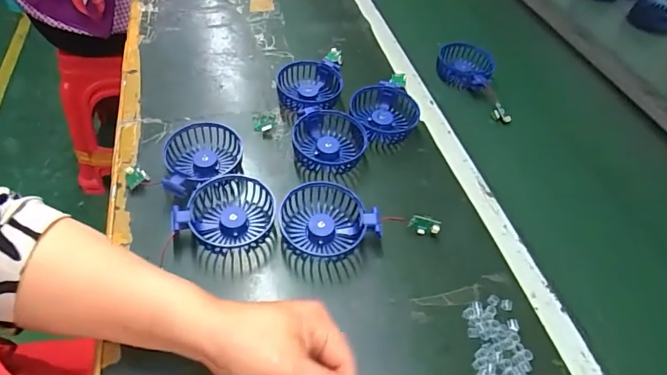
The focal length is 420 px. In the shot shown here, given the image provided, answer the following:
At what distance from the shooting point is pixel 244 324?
294mm

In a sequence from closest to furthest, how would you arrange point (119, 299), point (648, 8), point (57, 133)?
1. point (119, 299)
2. point (648, 8)
3. point (57, 133)

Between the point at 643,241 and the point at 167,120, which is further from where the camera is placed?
the point at 643,241

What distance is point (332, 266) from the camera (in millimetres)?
430

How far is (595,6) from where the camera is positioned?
0.950 meters

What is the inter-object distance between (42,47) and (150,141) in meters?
1.353

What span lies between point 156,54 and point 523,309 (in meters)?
0.574

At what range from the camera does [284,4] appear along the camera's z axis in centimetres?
72.2

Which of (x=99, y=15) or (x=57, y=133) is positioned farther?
(x=57, y=133)

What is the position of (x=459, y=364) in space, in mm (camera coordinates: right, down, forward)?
(109, 155, 389)

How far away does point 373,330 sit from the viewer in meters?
0.403

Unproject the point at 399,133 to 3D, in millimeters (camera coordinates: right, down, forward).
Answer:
(81, -69, 536)

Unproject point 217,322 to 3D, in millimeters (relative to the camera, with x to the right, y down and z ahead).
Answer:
(-82, 94, 292)

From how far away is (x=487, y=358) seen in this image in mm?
391

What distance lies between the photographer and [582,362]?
1.328 ft

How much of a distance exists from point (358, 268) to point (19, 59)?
1620 mm

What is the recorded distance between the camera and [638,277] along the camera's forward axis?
72.7 centimetres

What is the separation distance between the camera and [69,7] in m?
0.762

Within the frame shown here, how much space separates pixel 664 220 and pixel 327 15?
621 mm

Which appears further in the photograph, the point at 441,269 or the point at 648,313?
the point at 648,313

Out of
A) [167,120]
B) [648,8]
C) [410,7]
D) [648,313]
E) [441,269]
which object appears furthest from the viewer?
[410,7]

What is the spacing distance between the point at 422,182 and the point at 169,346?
1.082 ft

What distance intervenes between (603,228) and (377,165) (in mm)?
471
